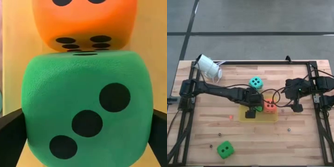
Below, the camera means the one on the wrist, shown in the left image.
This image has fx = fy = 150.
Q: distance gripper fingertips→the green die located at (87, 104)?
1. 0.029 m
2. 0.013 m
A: 1. 0.029 m
